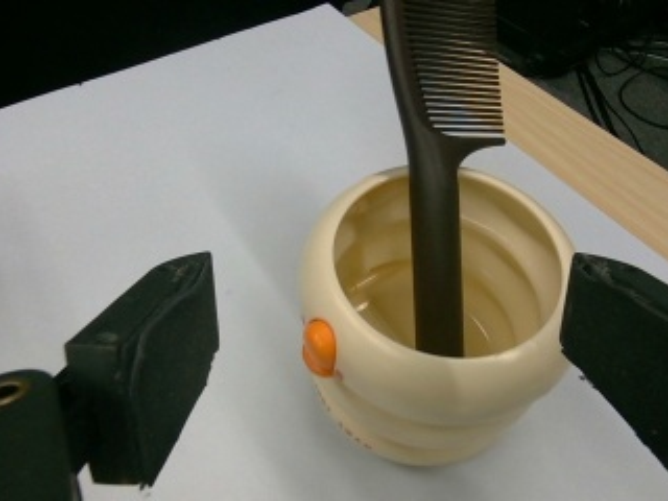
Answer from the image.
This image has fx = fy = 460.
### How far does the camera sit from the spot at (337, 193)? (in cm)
30.5 cm

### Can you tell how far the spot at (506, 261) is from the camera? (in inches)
7.5 in

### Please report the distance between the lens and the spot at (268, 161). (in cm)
32.4 cm

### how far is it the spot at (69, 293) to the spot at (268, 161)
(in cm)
14.9 cm

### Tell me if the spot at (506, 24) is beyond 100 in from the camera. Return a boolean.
false

